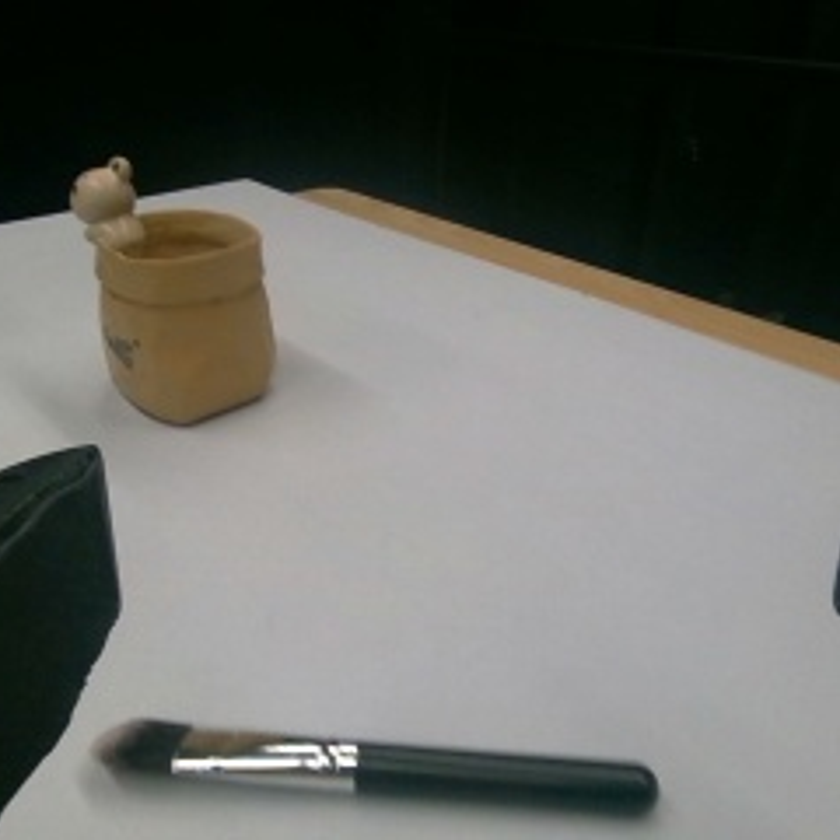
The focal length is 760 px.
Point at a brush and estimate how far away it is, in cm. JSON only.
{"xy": [379, 768], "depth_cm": 18.8}
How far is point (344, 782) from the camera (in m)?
0.19
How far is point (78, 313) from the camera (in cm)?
45.2
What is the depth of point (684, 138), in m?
1.50
